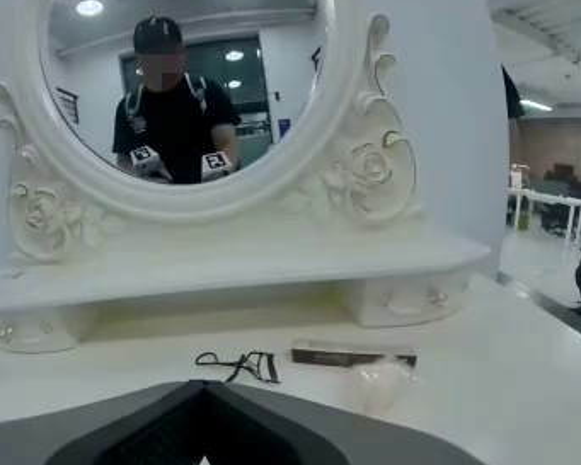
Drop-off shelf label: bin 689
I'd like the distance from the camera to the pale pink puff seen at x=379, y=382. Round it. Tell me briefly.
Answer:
Estimated at 21 cm.
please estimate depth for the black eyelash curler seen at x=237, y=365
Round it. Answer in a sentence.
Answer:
Its depth is about 25 cm.
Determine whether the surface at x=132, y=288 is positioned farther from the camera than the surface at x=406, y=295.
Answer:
Nope.
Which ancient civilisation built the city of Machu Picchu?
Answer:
Machu Picchu was built by the Inca civilisation.
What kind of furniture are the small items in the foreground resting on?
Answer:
They are resting on a white dressing table with an ornate mirror.
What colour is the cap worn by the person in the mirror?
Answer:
The cap is black.
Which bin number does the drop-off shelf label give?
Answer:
Bin 689
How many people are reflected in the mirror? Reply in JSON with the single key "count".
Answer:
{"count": 1}
